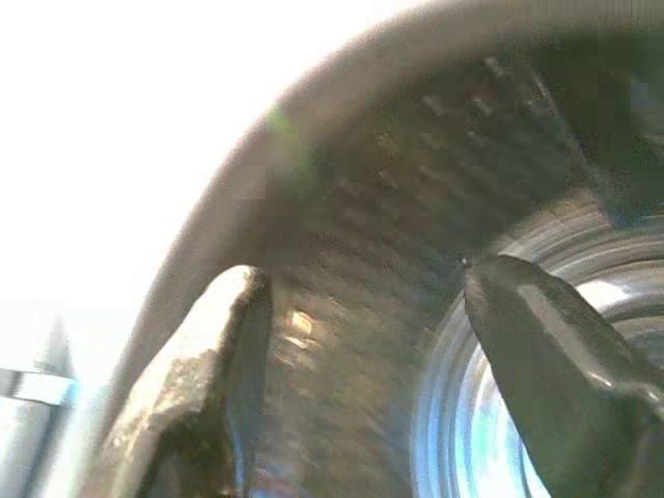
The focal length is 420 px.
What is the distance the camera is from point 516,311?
0.256ft

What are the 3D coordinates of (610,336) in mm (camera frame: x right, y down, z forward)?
(43, 14, 64)

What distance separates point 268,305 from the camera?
8.7 centimetres

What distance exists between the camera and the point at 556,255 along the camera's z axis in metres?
0.516

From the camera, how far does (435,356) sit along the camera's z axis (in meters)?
0.572

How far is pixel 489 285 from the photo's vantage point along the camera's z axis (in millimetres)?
81

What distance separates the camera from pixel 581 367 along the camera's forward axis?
0.063 metres

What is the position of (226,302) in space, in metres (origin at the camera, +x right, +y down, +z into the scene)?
(-0.019, 0.010, 0.073)

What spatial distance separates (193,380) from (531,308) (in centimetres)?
5.8

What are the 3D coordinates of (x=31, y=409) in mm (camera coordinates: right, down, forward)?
(-181, 98, 249)

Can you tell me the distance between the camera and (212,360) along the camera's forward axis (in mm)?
62

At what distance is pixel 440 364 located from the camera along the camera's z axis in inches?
22.58

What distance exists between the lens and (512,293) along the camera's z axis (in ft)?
0.257
